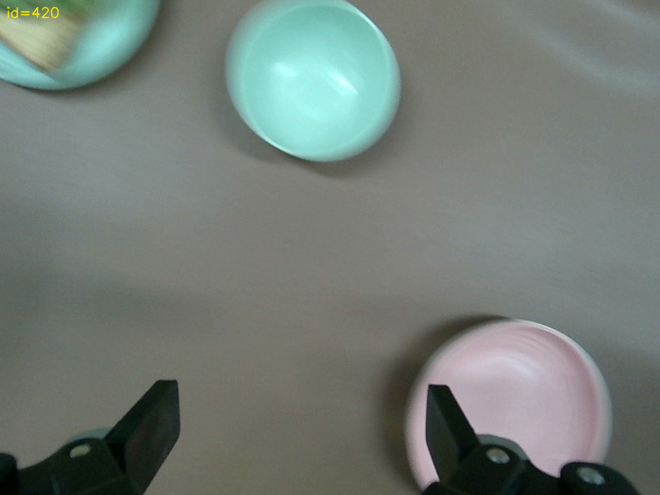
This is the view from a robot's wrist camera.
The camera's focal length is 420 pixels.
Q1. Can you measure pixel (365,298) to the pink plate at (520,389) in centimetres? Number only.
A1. 17.5

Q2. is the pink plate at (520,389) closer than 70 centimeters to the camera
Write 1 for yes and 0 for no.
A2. 1

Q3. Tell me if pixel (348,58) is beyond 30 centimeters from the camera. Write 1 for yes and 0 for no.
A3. 1

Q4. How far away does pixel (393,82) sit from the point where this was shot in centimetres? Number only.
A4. 35.9

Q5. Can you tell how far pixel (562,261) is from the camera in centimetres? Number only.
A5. 42.3

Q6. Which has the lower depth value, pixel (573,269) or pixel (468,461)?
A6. pixel (468,461)

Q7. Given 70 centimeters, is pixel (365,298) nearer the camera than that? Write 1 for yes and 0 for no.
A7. 1

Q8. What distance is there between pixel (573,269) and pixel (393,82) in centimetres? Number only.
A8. 26.1

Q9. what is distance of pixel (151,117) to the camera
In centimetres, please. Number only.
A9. 38.9

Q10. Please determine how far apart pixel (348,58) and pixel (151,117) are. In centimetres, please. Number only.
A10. 18.9

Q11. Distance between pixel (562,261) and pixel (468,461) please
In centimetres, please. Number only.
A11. 37.9

